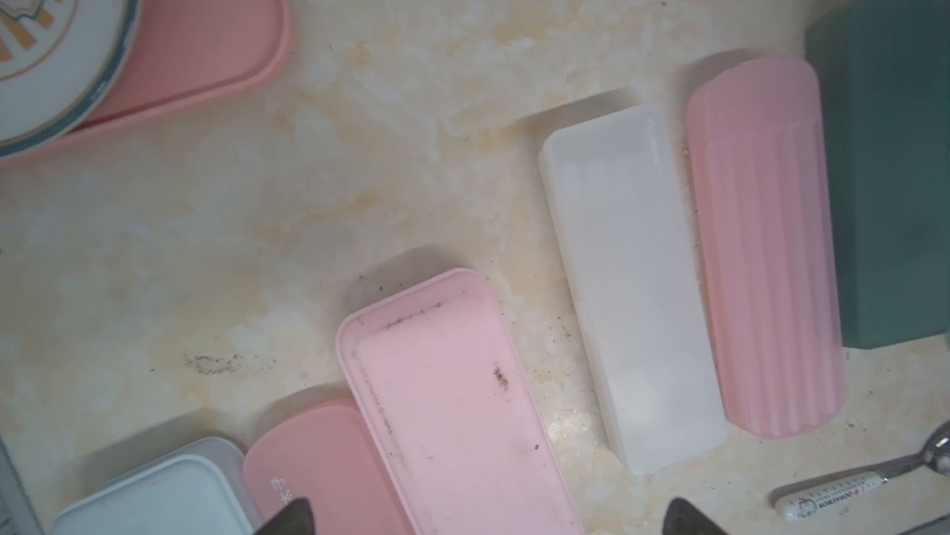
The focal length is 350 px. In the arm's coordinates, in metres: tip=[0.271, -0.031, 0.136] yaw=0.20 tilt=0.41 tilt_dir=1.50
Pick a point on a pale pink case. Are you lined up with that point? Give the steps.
Pale pink case: pixel (453, 412)
Spot straight below the gripper: (455, 390)
Error right in the picture ≈ -0.001 m
Error up in the picture ≈ -0.011 m
Picture right, in the arm's axes = (cos(yaw), sin(yaw)) = (cos(0.20), sin(0.20)) = (0.980, 0.199)
Picture up, in the arm's axes = (-sin(yaw), cos(yaw)) = (-0.199, 0.980)
Move = error right × picture right + error up × picture up = -0.001 × (0.980, 0.199) + (-0.011) × (-0.199, 0.980) = (0.001, -0.011) m
Goal = tip + move = (0.271, -0.031) + (0.001, -0.011) = (0.272, -0.042) m
Distance to move = √(0.001² + (-0.011)²) = 0.011 m
Lined up (within 0.02 m)? 0.011 < 0.02, so yes
